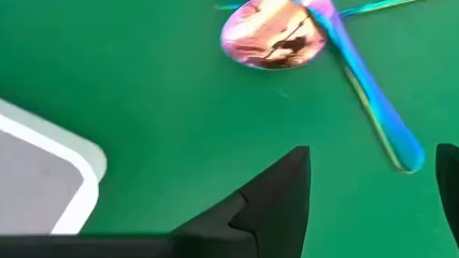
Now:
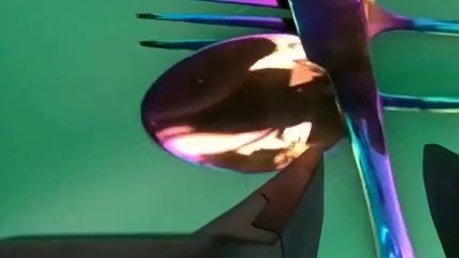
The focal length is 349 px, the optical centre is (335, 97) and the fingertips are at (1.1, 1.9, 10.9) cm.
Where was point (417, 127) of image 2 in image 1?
[362, 24]
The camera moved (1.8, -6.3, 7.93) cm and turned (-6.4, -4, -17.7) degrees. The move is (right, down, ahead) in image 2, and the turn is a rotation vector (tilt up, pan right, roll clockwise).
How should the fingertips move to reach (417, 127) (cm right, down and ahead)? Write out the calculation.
Match in image 1: (362, 24)
Lens distortion: small
Corrected for the turn = (362, 24) rotated by (6.4, 4, 17.7) degrees = (415, -2)
Parallax in y = -2 − 127 = -129 px
Pixels from centre = -2 − 97 = -99 px
Depth = (focal length × move down − pixels from centre × move ahead) ÷ parallax = (349 × (-6.3) − (-99) × 7.93) ÷ (-129) = (-2198.7 − (-785.07)) ÷ (-129) = -1413.63 ÷ (-129) = 11.0 cm
Right of the camera = (x − centre x) × depth ÷ focal length = (417 − 335) × 11.0 ÷ 349 = 2.6 cm
Down from the camera = (y − centre y) × depth ÷ focal length = (127 − 97) × 11.0 ÷ 349 = 0.9 cm
Offset = (right, down, depth) − fingertips = (2.6, 0.9, 11.0) − (1.1, 1.9, 10.9) = (1.5, -1.0, 0.1) cm
If I closed now, would that point be between the fingertips? yes
